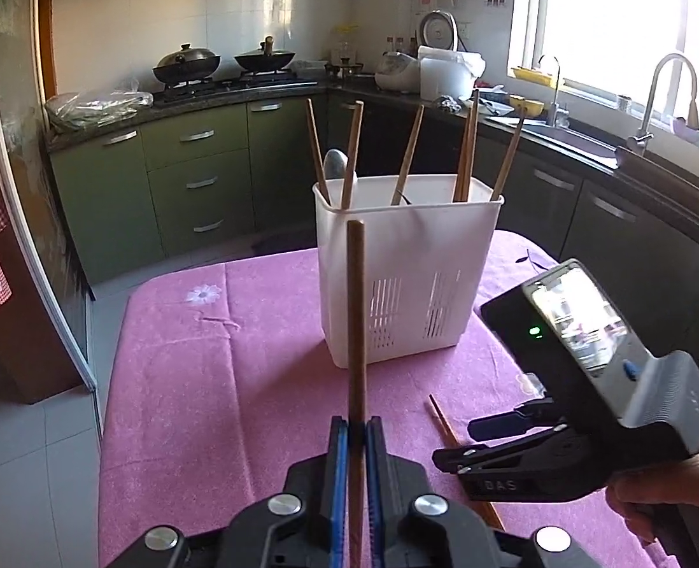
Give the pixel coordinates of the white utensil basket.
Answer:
(410, 272)

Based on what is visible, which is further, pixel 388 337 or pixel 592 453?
pixel 388 337

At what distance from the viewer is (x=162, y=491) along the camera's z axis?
23.8cm

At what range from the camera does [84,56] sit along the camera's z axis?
4.505 feet

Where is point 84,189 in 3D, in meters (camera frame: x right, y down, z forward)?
(-1.091, -0.428, 1.325)

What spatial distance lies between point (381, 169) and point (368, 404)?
1.38m

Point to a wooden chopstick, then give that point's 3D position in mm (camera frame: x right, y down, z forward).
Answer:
(356, 323), at (2, 12, 118)

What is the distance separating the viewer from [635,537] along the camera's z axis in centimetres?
19.7

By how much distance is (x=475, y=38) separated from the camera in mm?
1504

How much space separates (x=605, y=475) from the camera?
5.21 inches

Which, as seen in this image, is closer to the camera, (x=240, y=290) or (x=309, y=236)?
(x=240, y=290)

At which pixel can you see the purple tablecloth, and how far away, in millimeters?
(206,425), 291 millimeters

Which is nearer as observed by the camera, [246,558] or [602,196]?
[246,558]

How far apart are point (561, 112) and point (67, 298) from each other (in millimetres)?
1947

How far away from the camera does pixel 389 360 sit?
0.36 metres

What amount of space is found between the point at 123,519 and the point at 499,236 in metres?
0.60

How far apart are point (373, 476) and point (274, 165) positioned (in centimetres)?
183.2

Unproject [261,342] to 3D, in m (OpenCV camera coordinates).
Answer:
(-0.086, 0.056, 0.376)

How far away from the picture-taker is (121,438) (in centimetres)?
27.2

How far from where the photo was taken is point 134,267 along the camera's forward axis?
5.405 ft
